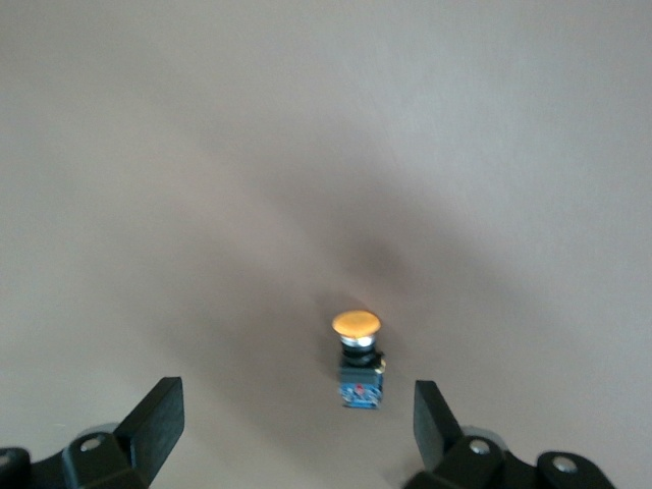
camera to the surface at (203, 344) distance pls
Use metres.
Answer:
0.395
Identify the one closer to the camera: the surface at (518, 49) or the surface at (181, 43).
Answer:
surface at (518, 49)
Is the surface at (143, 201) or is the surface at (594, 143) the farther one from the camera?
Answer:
surface at (143, 201)
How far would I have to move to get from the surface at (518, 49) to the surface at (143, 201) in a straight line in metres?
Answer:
0.343
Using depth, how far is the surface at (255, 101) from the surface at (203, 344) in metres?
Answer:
0.239
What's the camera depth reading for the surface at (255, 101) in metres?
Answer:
0.332
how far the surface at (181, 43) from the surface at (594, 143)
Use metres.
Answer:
0.339
